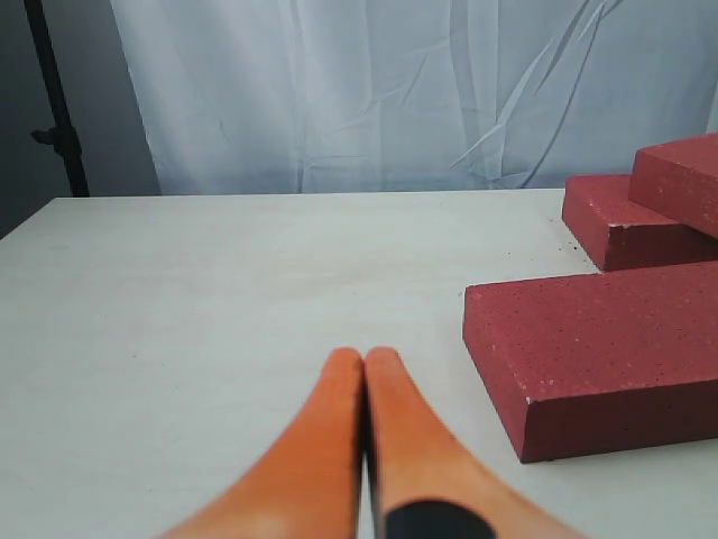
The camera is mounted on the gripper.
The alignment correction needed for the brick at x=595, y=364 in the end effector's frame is 5.4 in right and 4.3 in down.
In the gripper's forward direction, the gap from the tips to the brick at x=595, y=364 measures 7.1 in.
